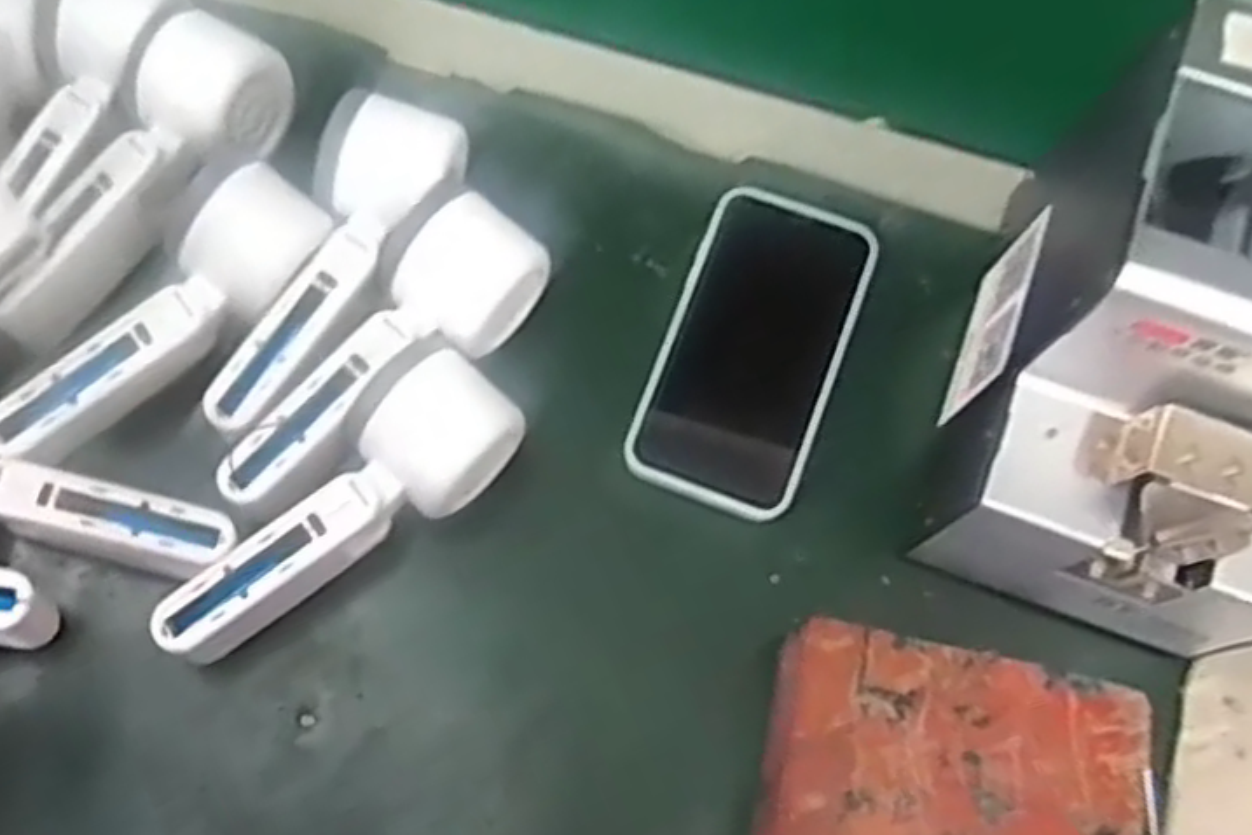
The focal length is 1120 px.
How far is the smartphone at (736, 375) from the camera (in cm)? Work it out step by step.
Opposite edges: (807, 205), (700, 502)
Actual size parallel to the image plane ≈ 13.9 cm
Apparent size = √((807 − 700)² + (502 − 205)²) = 316 px
Depth = focal length × actual size / apparent size = 1120 × 13.9 / 316 = 49.3 cm
